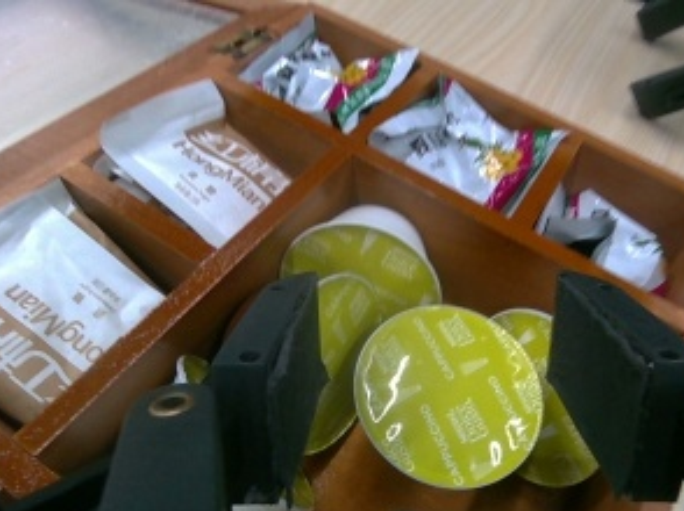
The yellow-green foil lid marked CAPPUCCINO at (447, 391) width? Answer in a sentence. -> The width of the yellow-green foil lid marked CAPPUCCINO at (447, 391) is 5.2 cm.
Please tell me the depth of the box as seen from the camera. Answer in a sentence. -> The box is at a depth of 16.9 cm.
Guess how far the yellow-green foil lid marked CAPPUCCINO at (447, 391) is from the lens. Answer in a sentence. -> Looking through the camera, the yellow-green foil lid marked CAPPUCCINO at (447, 391) is about 13.9 cm away.
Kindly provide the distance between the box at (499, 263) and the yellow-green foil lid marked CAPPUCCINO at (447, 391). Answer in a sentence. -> The real-world distance between the box at (499, 263) and the yellow-green foil lid marked CAPPUCCINO at (447, 391) is approximately 5.2 cm.
